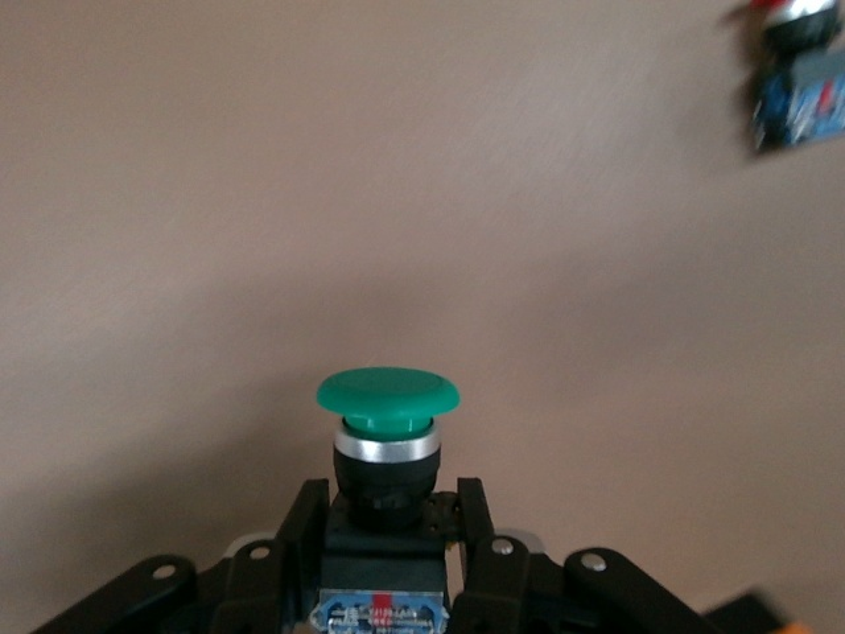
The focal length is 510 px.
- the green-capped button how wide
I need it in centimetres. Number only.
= 3.5
